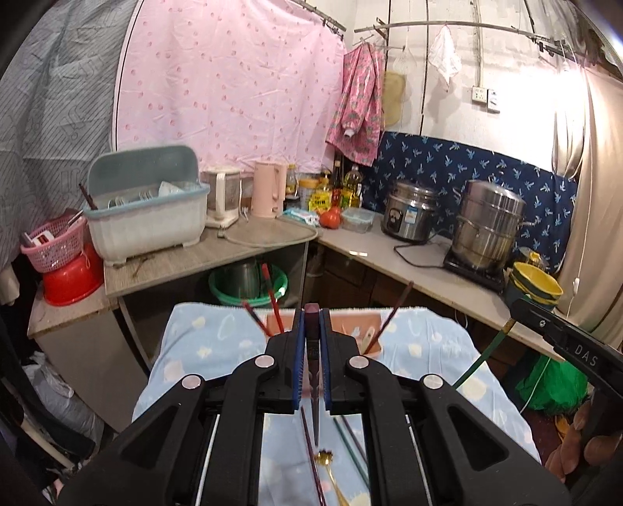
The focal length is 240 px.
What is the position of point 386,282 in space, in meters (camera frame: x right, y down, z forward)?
(0.290, 0.116, 0.897)

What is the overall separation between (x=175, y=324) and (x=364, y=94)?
1341 mm

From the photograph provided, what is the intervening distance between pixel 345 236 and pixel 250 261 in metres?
0.41

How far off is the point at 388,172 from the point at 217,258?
3.568 feet

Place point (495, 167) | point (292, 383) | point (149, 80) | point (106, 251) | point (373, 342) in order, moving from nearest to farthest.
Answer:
point (292, 383) → point (373, 342) → point (106, 251) → point (149, 80) → point (495, 167)

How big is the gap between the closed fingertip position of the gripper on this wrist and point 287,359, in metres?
0.05

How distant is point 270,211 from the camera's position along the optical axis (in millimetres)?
1030

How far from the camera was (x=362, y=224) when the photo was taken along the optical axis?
1067mm

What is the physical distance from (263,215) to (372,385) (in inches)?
40.17

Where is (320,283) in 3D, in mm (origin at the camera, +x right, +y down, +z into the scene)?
(43, 152, 1199)

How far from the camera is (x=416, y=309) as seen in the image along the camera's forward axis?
2.090ft

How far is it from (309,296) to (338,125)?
3.051 feet

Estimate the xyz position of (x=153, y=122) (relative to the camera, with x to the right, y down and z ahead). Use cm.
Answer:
(-57.3, -47.0, 63.2)

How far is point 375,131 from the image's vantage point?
1.20m

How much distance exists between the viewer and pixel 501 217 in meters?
0.64

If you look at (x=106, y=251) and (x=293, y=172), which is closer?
(x=106, y=251)

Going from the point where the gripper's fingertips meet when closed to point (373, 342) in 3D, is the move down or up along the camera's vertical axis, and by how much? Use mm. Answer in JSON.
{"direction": "down", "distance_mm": 118}

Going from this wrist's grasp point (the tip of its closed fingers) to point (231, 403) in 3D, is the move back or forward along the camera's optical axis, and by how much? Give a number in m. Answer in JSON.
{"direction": "back", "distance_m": 0.077}

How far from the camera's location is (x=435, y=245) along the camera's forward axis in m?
1.08

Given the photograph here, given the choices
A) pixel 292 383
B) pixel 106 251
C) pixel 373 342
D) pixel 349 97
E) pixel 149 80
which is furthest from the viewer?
pixel 349 97

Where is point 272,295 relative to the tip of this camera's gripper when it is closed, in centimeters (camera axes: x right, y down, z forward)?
(-5.8, 2.9, 22.1)

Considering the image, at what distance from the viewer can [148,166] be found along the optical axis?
0.64m

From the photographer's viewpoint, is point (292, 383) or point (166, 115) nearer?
point (292, 383)

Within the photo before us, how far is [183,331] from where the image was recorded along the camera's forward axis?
44.8 centimetres

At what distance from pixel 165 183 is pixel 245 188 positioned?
0.42m

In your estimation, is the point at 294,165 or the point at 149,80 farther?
the point at 294,165

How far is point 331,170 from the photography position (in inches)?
52.36
